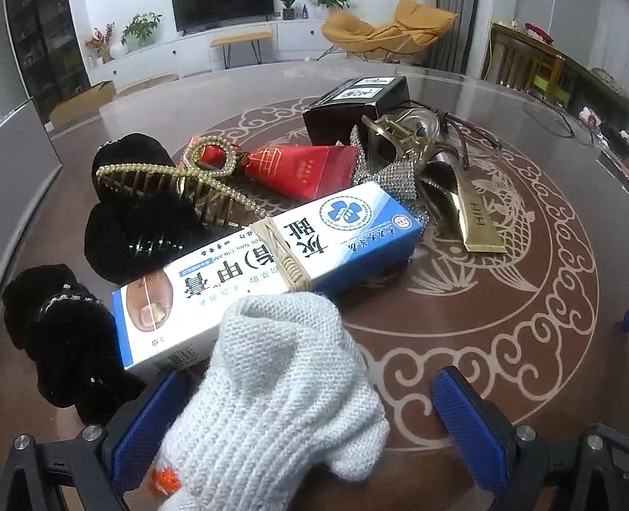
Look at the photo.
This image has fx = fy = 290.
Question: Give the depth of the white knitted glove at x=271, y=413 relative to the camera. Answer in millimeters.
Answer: It's roughly 74 mm from the lens.

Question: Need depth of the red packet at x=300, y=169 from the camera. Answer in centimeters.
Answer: Looks like 18 cm.

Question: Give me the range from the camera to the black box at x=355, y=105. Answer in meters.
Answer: 0.19 m from the camera.

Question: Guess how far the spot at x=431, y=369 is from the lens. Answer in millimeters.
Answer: Roughly 124 mm.

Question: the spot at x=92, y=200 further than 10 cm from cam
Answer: yes

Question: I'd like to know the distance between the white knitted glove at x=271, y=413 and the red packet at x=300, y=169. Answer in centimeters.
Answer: Roughly 14 cm in a straight line.

